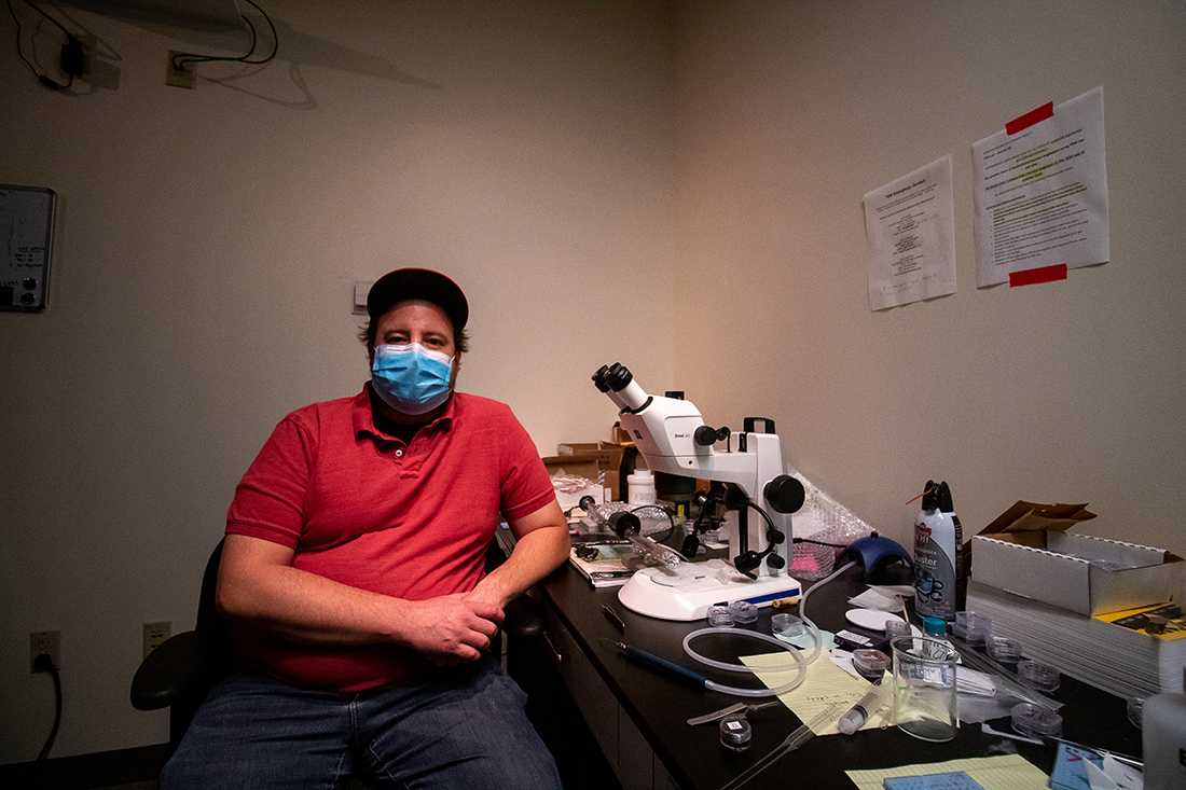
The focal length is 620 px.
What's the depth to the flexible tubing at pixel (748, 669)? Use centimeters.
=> roughly 72.0 centimeters
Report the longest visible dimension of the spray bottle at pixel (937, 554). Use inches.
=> roughly 7.4 inches
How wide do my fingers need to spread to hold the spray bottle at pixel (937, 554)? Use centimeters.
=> roughly 6.3 centimeters
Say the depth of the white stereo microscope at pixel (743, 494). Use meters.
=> roughly 0.991 meters
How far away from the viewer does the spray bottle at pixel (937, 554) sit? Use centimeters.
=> roughly 88.3 centimeters
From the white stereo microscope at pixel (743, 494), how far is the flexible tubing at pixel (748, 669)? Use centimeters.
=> roughly 32.0 centimeters
